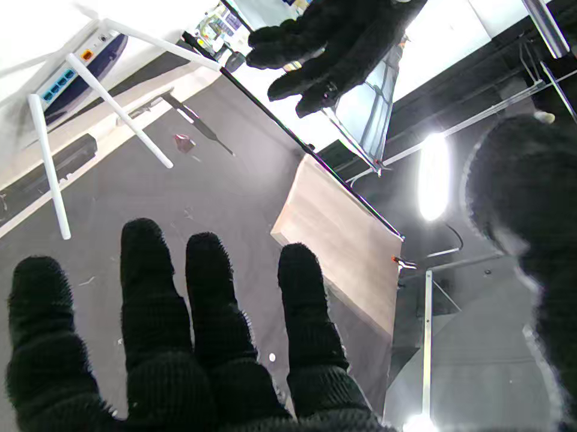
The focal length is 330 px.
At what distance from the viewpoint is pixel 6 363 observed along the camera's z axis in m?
0.450

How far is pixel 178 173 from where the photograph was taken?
80.4 centimetres

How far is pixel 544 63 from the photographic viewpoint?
3.885 m

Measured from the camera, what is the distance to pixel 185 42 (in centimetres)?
103.3

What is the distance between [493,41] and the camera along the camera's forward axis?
4.128 meters

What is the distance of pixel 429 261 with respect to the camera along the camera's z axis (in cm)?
348.9

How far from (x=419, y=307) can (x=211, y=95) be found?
9.010 feet

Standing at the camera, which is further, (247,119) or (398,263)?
(398,263)

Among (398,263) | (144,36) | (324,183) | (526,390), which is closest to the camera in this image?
(144,36)

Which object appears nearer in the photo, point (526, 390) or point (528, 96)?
point (526, 390)

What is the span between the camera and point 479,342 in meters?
2.542

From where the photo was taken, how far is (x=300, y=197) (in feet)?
3.686

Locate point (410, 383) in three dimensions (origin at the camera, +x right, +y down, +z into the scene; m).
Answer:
(0.909, 1.265, 2.562)

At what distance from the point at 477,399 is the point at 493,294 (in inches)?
32.86

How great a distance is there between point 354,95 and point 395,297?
132.5cm

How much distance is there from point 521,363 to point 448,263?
110.6 centimetres

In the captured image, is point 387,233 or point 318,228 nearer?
point 318,228

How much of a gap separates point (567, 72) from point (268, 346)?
14.882 ft

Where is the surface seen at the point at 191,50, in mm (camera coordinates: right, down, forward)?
(-326, -556, 1071)

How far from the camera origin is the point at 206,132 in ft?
3.099

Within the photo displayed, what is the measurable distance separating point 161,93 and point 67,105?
0.405m

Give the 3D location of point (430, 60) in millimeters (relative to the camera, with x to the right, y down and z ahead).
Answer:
(1789, -1976, 4359)

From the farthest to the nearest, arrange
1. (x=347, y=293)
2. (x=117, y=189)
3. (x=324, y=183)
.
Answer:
(x=324, y=183)
(x=347, y=293)
(x=117, y=189)
